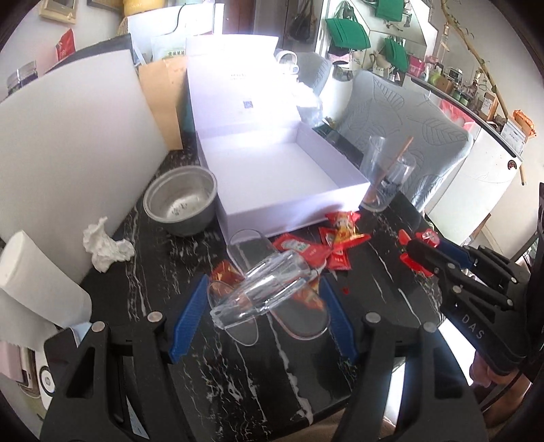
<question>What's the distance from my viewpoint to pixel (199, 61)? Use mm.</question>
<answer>about 362 mm</answer>
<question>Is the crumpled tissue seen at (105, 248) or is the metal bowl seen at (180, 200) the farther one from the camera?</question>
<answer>the metal bowl</answer>
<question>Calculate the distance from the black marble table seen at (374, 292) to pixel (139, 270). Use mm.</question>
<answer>about 304 mm</answer>
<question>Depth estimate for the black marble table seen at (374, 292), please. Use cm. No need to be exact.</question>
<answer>about 24 cm</answer>
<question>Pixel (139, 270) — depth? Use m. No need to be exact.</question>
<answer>about 0.23 m</answer>
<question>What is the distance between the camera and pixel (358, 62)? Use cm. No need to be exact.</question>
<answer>about 165 cm</answer>
